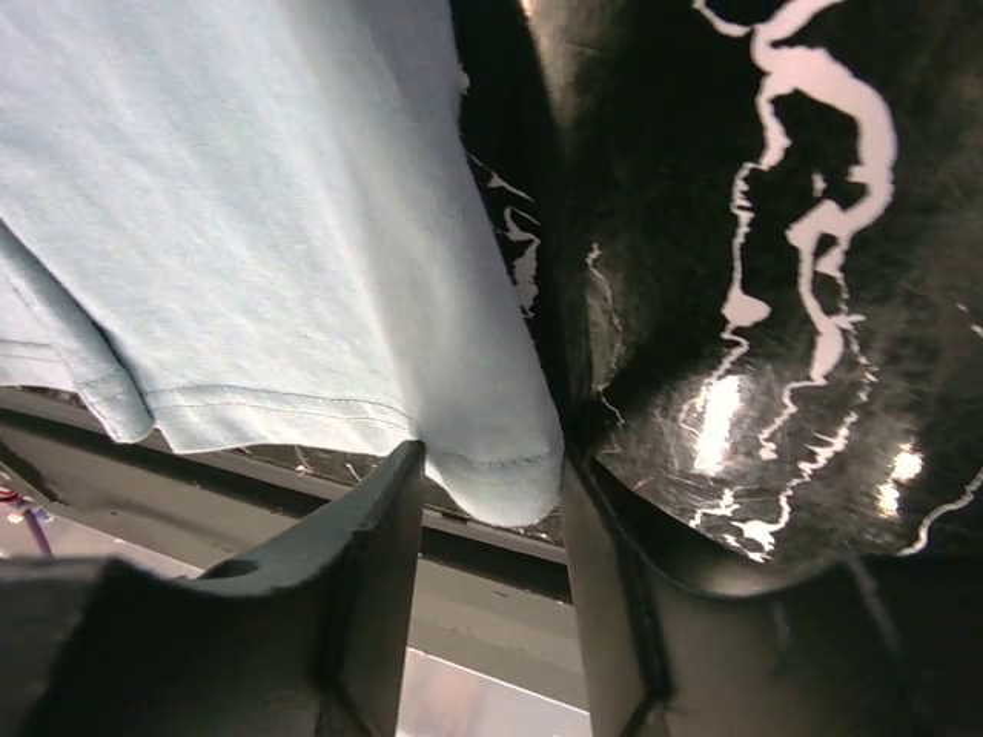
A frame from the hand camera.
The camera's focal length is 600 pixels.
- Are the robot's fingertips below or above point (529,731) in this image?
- In the image, the robot's fingertips are above point (529,731).
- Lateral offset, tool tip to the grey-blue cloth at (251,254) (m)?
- Approximately 0.051 metres left.
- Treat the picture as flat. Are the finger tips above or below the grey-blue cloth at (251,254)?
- In the picture, the finger tips are below the grey-blue cloth at (251,254).
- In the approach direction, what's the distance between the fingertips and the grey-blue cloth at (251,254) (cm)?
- 2.1 centimetres from the fingertips.
